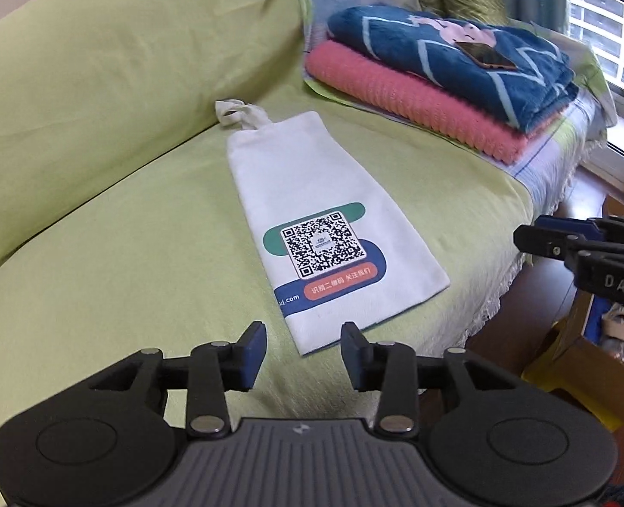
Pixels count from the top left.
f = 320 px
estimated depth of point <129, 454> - 4.5 centimeters
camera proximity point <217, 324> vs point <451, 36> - point <217, 324>
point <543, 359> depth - 50.6 centimeters
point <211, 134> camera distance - 60.7 centimeters
